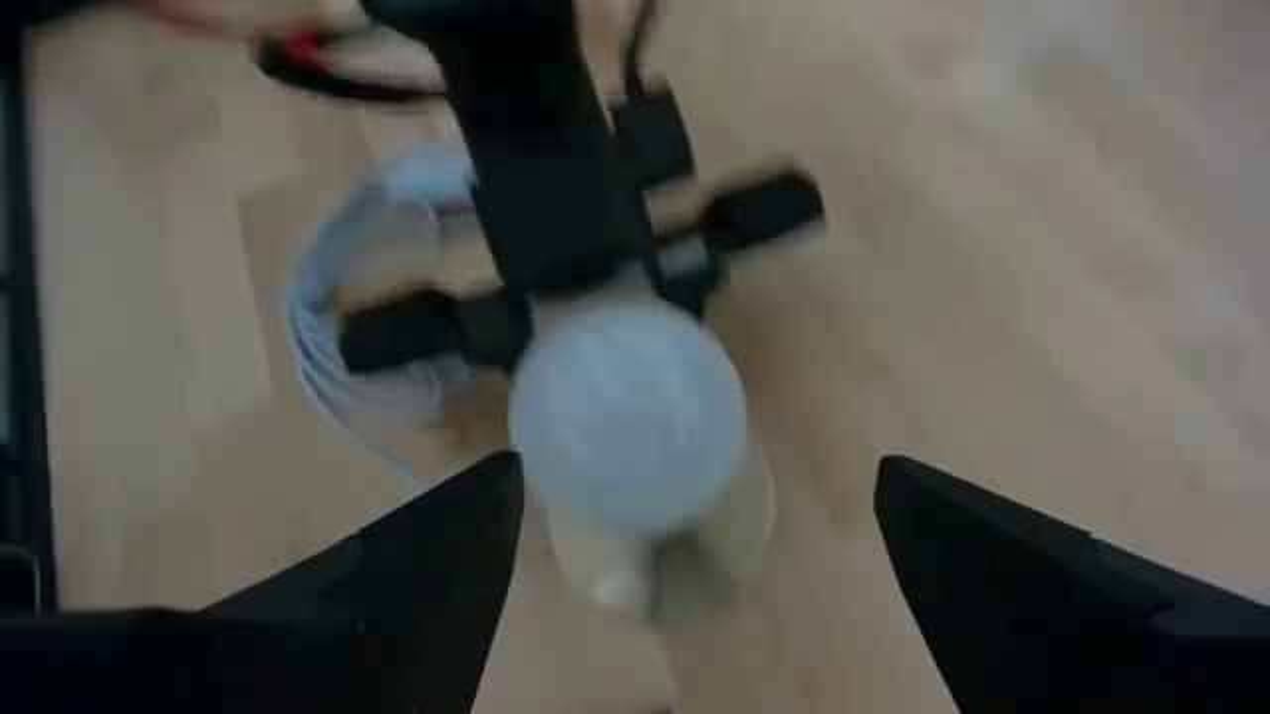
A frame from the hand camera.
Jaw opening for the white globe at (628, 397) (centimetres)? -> 5.8
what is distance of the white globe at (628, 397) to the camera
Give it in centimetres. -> 15.6
